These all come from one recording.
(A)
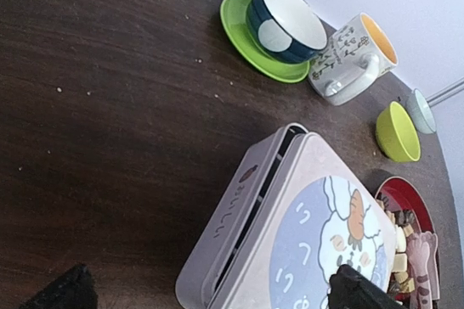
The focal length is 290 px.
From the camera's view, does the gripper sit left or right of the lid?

left

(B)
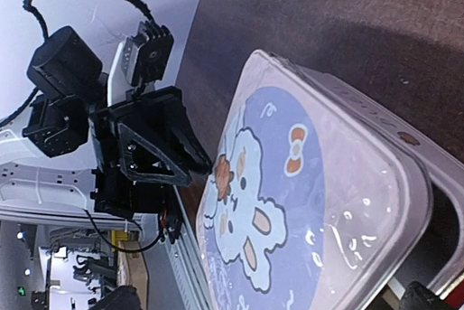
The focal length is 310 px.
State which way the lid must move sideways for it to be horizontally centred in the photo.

left

